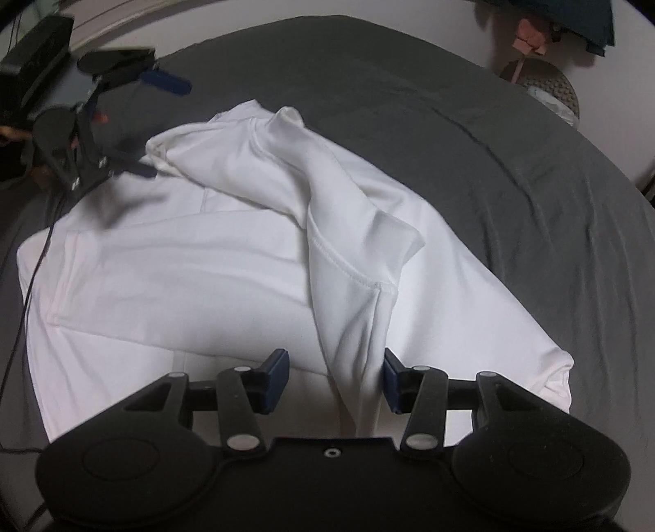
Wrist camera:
Looking through the camera, pixel (403, 159) is about 25.8 cm away.
Of pixel (474, 206) and pixel (531, 305), the more remote from the camera is pixel (474, 206).
Measured from the camera, pixel (405, 172) is 24.9 cm away.
Of pixel (501, 152) and pixel (348, 220), the one nearer the lens is pixel (348, 220).
